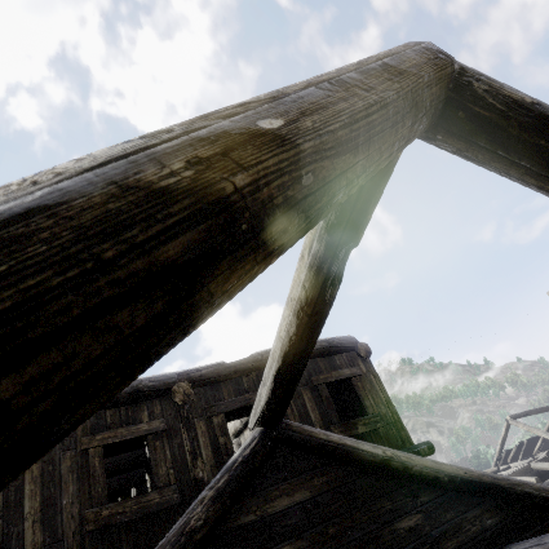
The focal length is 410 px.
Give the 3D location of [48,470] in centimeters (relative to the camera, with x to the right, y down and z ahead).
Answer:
(-348, 305, 689)

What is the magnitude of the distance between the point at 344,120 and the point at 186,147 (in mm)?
541

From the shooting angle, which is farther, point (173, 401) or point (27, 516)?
point (173, 401)

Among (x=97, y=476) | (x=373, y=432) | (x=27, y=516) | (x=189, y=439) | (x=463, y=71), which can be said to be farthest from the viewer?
(x=373, y=432)

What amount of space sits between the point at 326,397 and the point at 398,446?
6.34 feet

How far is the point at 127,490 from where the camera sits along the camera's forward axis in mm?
13195

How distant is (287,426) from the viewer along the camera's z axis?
5.62 m

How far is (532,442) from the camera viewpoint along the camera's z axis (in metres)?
32.9

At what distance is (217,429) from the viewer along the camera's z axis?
7958 millimetres

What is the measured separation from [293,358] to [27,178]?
377cm

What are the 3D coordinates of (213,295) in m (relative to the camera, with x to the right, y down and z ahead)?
(-0.13, 0.05, 0.95)

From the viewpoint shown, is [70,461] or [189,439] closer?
[70,461]

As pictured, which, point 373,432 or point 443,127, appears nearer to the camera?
point 443,127

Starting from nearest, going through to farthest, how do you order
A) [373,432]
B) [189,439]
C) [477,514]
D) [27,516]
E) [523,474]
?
[477,514] → [27,516] → [189,439] → [373,432] → [523,474]

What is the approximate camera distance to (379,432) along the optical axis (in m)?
8.94

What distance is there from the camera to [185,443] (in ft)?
25.2

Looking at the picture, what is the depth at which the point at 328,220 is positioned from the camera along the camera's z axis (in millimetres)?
2993

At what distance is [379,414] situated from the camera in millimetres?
9106

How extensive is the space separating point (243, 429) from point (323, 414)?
3889 millimetres

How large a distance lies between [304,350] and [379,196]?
77.9 inches

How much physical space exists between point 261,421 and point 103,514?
10.3 ft

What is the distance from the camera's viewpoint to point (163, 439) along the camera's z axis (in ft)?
25.1

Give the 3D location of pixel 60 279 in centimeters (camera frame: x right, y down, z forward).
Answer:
(-31, 1, 65)
